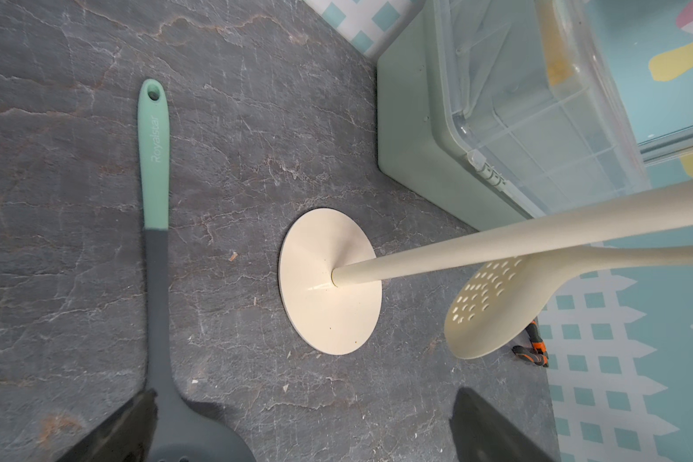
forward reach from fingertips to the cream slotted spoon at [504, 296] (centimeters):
9
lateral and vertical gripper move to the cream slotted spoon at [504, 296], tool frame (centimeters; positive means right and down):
(+13, +3)
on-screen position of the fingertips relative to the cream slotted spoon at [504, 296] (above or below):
below
